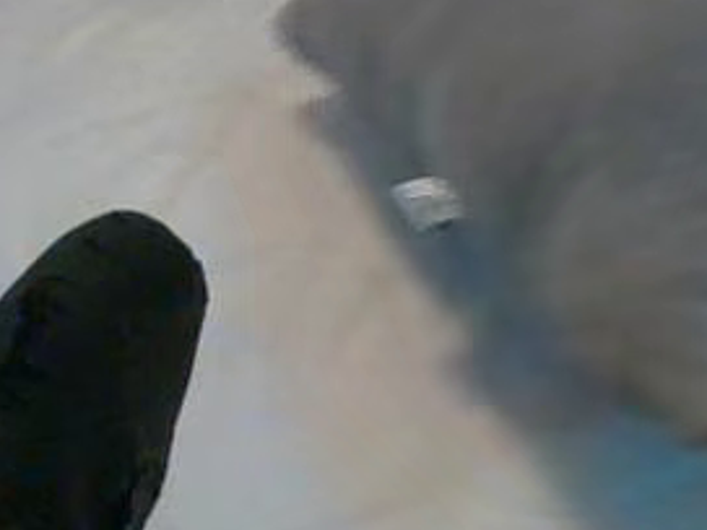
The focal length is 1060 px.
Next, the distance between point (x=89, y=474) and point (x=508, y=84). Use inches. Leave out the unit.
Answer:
7.9
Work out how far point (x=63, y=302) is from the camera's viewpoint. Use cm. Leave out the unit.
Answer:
8.2
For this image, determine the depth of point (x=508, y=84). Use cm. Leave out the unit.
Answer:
26.1
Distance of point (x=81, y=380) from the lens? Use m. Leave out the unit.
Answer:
0.079
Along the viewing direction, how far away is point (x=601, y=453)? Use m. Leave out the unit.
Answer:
0.317
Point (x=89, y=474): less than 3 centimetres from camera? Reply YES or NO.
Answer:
NO
